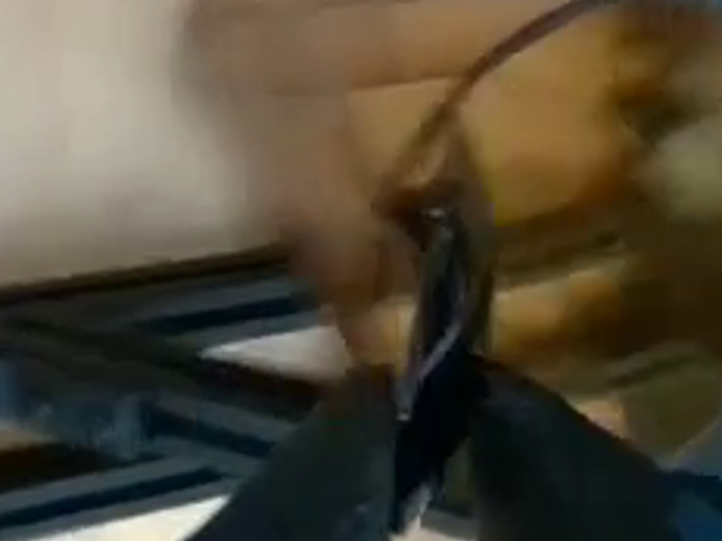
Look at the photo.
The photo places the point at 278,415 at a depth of 23.1 centimeters.
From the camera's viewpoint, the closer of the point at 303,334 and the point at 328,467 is the point at 328,467.
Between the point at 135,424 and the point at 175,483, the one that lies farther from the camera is the point at 175,483.
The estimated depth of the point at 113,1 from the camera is 26.4 centimeters.
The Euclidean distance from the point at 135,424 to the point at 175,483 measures 6.6 centimeters.
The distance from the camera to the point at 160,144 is 28.7 centimeters.
